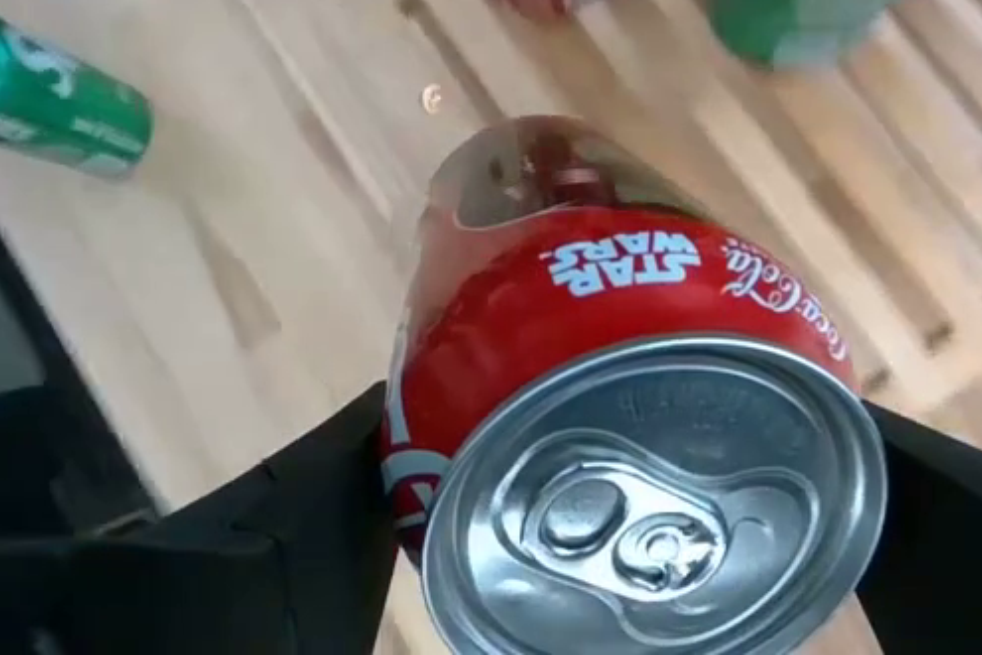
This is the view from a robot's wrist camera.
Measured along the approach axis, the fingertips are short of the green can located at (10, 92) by 25 cm.
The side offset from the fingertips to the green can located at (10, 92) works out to 30 cm to the left.
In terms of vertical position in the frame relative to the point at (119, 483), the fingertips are further up.
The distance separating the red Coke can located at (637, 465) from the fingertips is 4 cm.
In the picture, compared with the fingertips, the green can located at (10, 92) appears higher.
